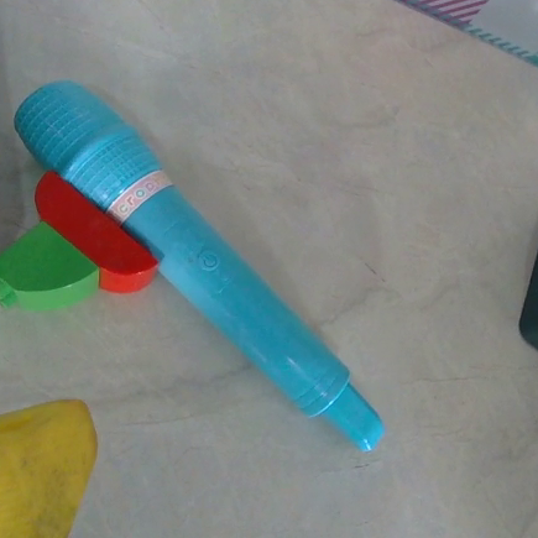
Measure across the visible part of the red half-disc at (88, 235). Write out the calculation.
Actual size ≈ 6.4 cm
Edges: (36, 188), (144, 287)
Apparent size = sqrt((144 - 36)^2 + (287 - 188)^2) = 147 px
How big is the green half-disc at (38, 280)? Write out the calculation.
Actual size ≈ 3.7 cm
Edges: (15, 305), (73, 246)
Apparent size = sqrt((73 - 15)^2 + (305 - 246)^2) = 83 px
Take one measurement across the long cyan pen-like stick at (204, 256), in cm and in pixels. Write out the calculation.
Actual size ≈ 23.4 cm
Edges: (31, 93), (384, 427)
Apparent size = sqrt((384 - 31)^2 + (427 - 93)^2) = 486 px
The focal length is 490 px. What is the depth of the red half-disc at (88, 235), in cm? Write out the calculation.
Depth = focal length * actual size / apparent size = 490 * 6.4 / 147 = 21.3 cm
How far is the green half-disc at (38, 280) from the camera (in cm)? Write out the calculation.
Depth = focal length * actual size / apparent size = 490 * 3.7 / 83 = 21.8 cm
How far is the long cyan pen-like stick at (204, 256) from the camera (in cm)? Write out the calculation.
Depth = focal length * actual size / apparent size = 490 * 23.4 / 486 = 23.6 cm
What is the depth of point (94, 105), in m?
0.226
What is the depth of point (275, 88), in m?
0.330
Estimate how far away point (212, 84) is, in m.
0.309
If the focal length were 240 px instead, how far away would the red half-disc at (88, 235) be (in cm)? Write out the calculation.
Depth = focal length * actual size / apparent size = 240 * 6.4 / 147 = 10.4 cm
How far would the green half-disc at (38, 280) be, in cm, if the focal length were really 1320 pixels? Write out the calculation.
Depth = focal length * actual size / apparent size = 1320 * 3.7 / 83 = 58.8 cm
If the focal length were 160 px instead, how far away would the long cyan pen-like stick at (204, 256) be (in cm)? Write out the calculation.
Depth = focal length * actual size / apparent size = 160 * 23.4 / 486 = 7.7 cm
